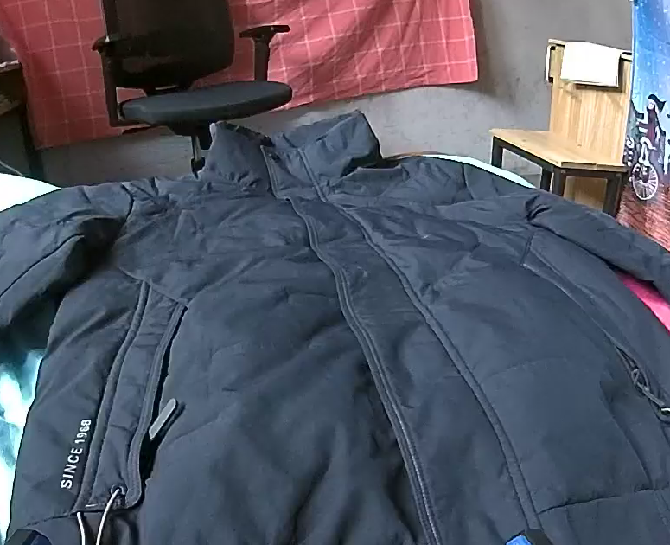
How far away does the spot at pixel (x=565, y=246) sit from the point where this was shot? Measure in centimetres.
approx. 47.1 cm
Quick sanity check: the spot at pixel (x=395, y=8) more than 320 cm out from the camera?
no
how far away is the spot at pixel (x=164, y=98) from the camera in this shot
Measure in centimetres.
approx. 149.0 cm
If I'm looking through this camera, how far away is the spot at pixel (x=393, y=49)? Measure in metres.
approx. 2.075 m
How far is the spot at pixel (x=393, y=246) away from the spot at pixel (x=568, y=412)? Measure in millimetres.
approx. 205 mm
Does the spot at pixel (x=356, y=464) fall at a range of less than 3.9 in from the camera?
no
